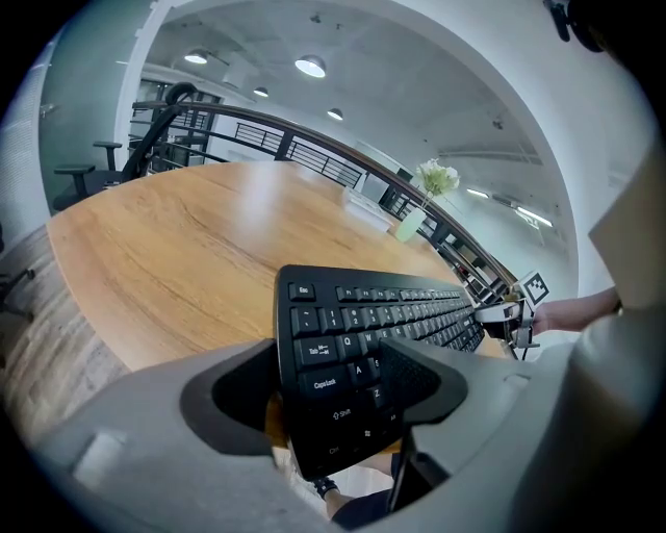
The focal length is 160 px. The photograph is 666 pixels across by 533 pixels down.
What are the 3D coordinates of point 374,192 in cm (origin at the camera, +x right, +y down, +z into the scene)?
(160.1, -285.1, 573.5)

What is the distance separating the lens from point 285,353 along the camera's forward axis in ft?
0.287

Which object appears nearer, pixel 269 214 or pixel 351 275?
pixel 351 275

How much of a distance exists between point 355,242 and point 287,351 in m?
0.269

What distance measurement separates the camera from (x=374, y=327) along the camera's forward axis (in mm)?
119

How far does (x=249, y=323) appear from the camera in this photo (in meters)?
0.112

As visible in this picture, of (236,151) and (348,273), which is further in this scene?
(236,151)

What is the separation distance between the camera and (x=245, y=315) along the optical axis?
0.376 feet

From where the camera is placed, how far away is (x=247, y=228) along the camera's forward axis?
193mm

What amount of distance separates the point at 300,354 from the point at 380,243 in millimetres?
365

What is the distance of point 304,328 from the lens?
98 millimetres

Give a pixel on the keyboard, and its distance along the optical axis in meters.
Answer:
[395,307], 0.137 meters

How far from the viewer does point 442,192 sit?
43.1 cm

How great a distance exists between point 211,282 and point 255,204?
7.10 inches

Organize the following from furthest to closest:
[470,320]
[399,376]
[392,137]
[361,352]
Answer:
[392,137] → [470,320] → [361,352] → [399,376]

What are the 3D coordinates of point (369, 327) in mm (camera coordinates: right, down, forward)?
(29, 49, 116)

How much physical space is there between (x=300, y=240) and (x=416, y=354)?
20.4 cm

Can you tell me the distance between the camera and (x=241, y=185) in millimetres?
280
